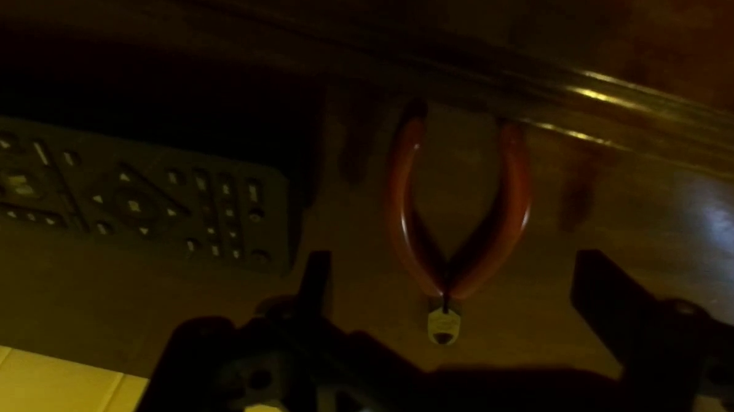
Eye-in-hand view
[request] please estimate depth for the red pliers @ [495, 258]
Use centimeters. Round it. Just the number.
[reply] 17
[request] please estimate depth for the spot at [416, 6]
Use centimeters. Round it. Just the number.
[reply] 12
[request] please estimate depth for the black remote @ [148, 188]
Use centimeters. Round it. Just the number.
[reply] 14
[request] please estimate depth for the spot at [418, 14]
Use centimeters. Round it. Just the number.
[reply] 12
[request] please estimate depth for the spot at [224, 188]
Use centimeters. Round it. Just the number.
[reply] 14
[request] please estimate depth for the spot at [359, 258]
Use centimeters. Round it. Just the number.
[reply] 20
